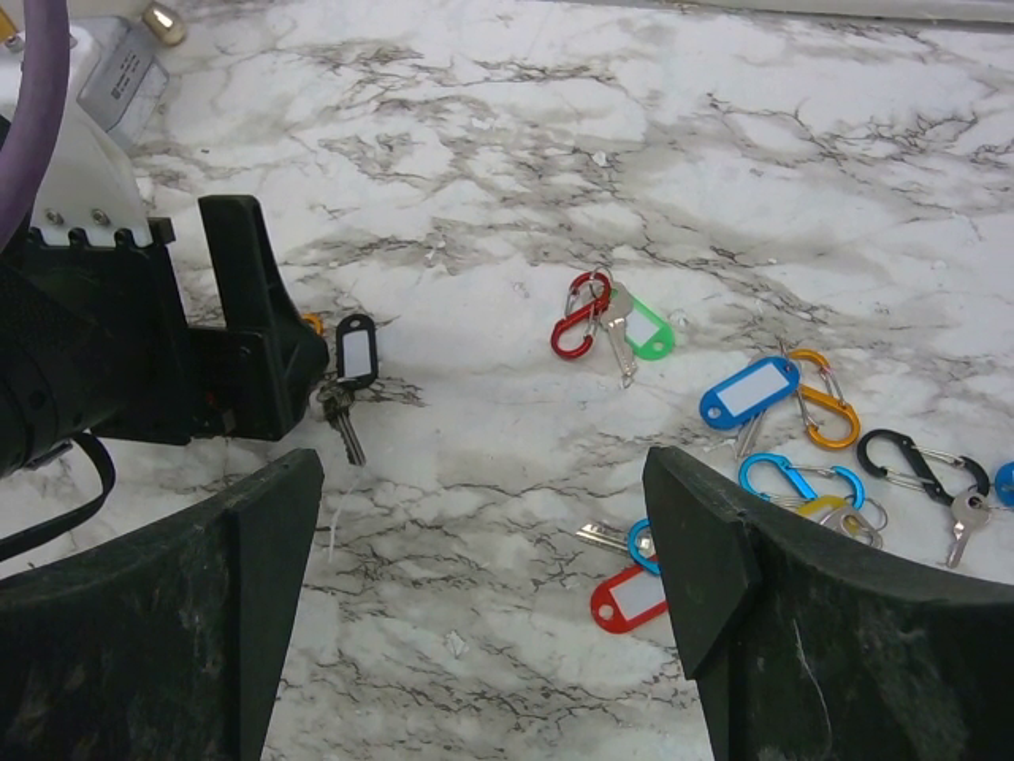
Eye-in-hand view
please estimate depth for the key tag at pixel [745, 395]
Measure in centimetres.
29.0 cm
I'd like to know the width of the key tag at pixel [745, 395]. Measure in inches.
0.8 in
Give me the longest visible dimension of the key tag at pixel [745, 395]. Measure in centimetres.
4.9 cm
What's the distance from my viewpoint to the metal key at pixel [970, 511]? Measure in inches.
10.0 in
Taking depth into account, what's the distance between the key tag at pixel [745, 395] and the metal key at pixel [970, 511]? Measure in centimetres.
10.0 cm
